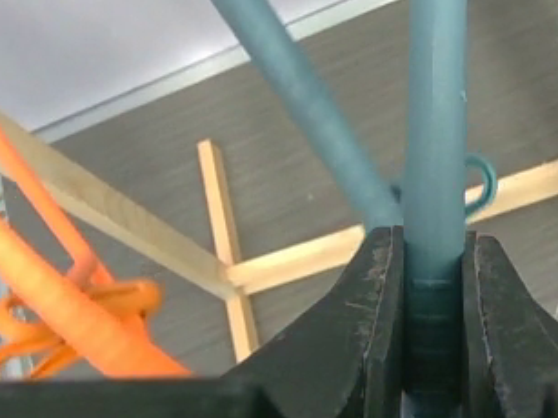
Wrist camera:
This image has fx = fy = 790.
From the viewpoint of this photo, the surface at (457, 182) is 0.126m away.
In camera coordinates, the surface at (104, 331) has a depth of 0.240m.
The z-distance from the camera to the surface at (264, 362) is 0.088m.
The 3D distance between the surface at (260, 324) and the surface at (104, 331) comes to 0.438m.
Judging by eye, the surface at (426, 66) is 0.126m from the camera.
The z-distance from the camera to the surface at (549, 6) is 0.681m.
In this image, the depth of the surface at (135, 157) is roughly 0.770m.
The surface at (260, 324) lies at roughly 0.673m from the camera.
